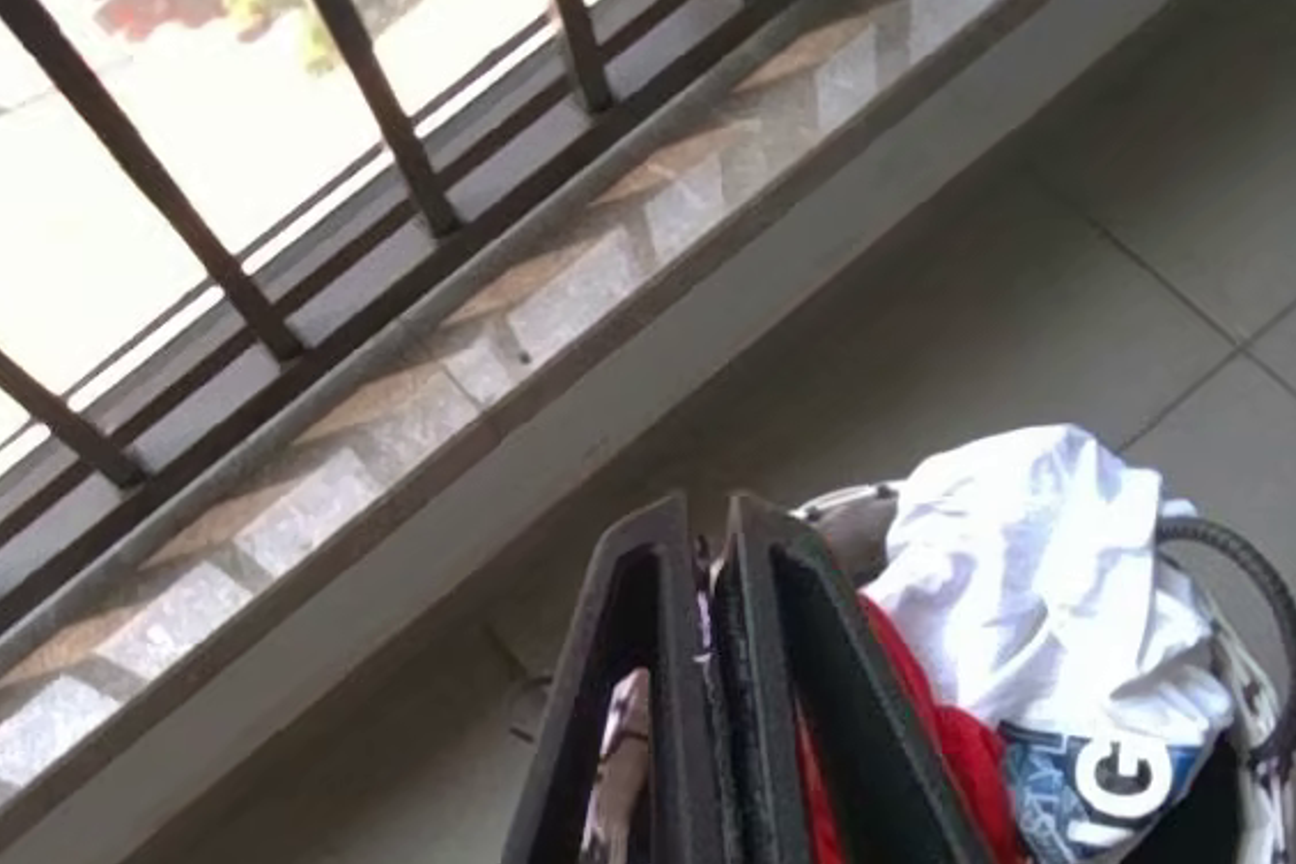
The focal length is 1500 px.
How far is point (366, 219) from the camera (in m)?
1.00
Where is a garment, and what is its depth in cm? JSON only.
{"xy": [1048, 619], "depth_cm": 80.8}
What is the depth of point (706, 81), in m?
1.03
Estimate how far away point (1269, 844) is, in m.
0.75
